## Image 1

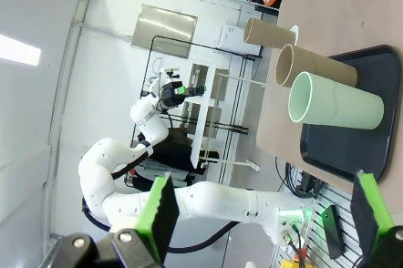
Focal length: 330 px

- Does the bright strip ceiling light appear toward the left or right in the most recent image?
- Left
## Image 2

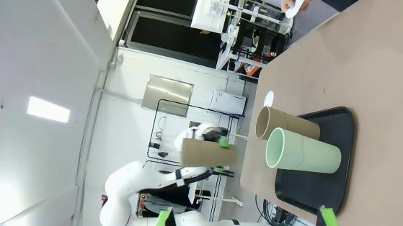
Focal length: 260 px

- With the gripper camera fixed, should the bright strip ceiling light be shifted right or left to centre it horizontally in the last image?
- Right
